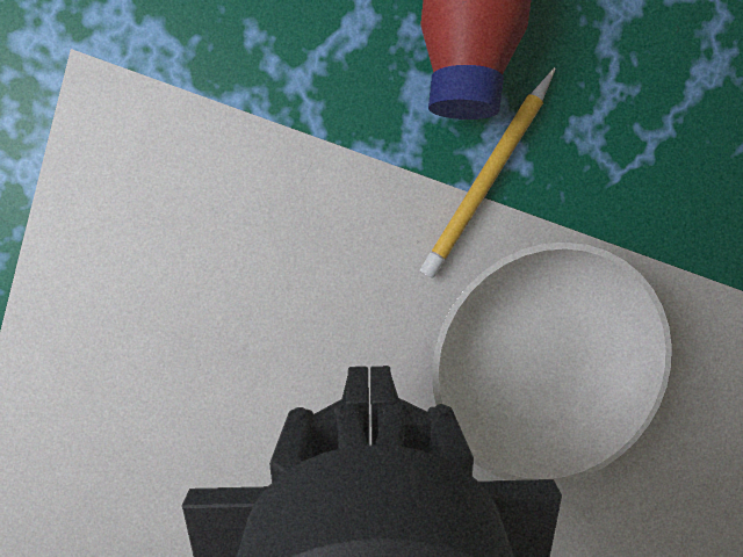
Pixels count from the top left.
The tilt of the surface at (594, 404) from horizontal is 38 deg.
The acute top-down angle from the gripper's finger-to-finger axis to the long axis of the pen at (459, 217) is 57 deg.
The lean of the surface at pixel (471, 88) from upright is 83 deg.
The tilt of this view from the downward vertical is 10 deg.
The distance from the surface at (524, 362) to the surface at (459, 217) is 3 in.
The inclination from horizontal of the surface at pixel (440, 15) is 58 deg.
